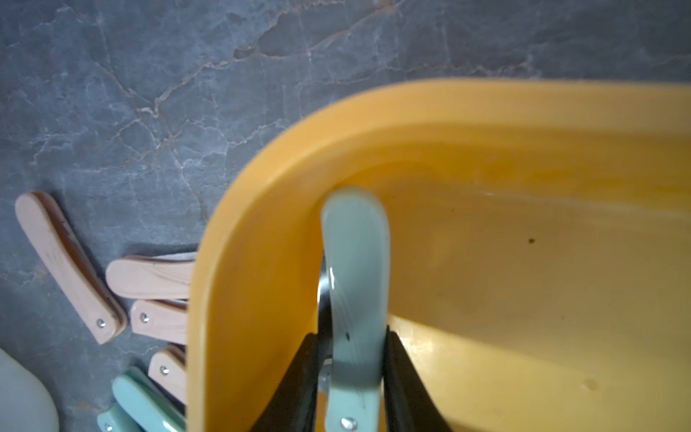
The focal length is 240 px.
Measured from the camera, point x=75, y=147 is 138 mm away.
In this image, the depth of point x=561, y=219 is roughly 87 mm.
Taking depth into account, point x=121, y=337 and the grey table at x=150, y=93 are 142 mm apart.
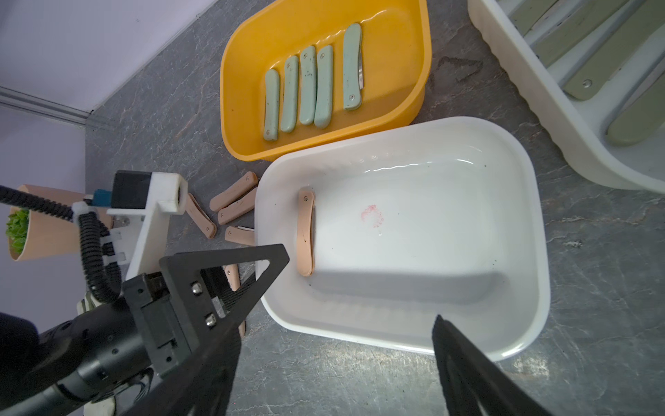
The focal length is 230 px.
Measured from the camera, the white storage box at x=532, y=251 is 159 mm away.
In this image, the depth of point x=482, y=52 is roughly 224 mm.
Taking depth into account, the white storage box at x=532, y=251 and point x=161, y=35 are 693 mm apart.
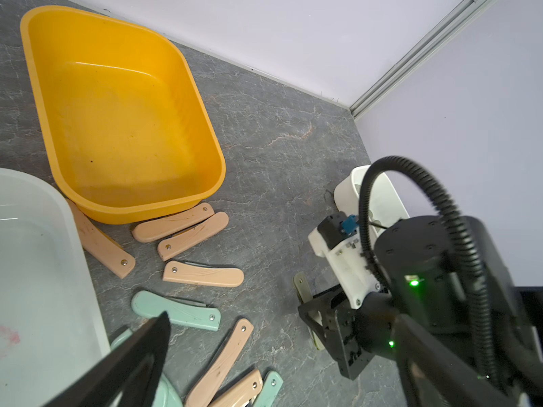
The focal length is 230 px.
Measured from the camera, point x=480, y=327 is 128 mm away.
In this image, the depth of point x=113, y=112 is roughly 308 mm.
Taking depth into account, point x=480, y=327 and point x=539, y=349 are 37 mm apart.
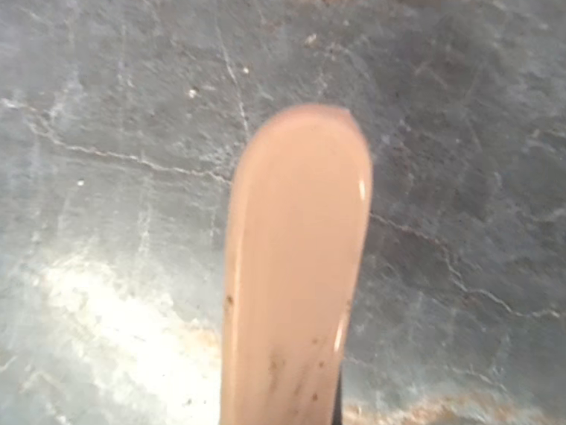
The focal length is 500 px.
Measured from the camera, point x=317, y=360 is 82 mm away.
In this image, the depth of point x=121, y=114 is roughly 133 mm.
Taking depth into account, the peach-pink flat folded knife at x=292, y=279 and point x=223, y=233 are 58 mm apart.
